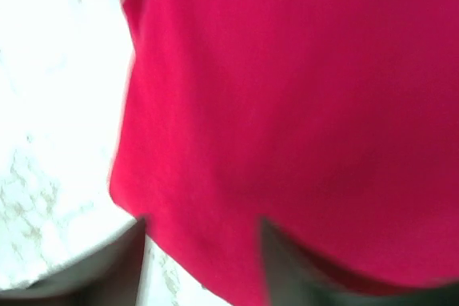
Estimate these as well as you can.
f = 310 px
how far left-right is the red cloth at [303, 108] relative to the hand
I need it in m.
Right 0.054 m
the depth at the red cloth? I need it in m.
0.167 m
